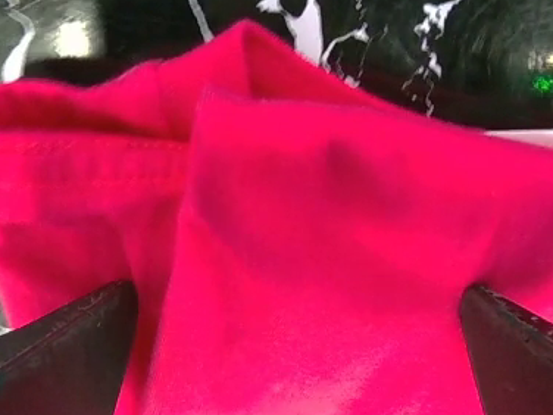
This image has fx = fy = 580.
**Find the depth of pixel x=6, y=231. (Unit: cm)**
13cm

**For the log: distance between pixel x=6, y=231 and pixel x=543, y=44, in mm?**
133mm

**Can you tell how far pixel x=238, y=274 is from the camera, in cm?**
13cm

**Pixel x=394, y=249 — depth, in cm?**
13cm

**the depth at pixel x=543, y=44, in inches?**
5in

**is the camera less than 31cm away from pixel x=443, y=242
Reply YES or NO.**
YES

